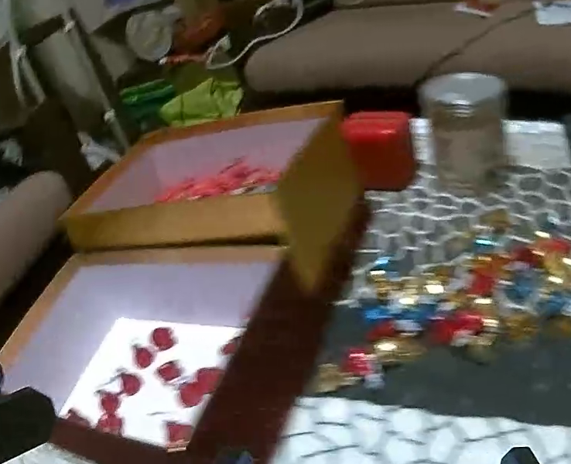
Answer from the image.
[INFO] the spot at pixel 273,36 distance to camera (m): 1.34
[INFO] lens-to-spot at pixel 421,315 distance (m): 0.34
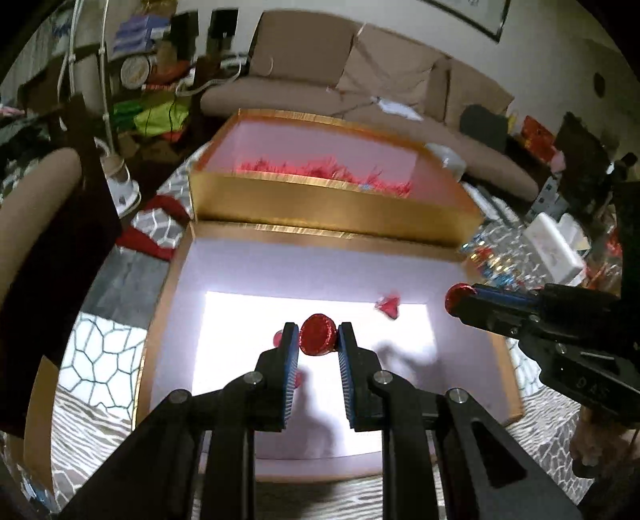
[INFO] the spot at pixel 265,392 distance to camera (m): 0.07
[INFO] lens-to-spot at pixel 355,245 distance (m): 0.19
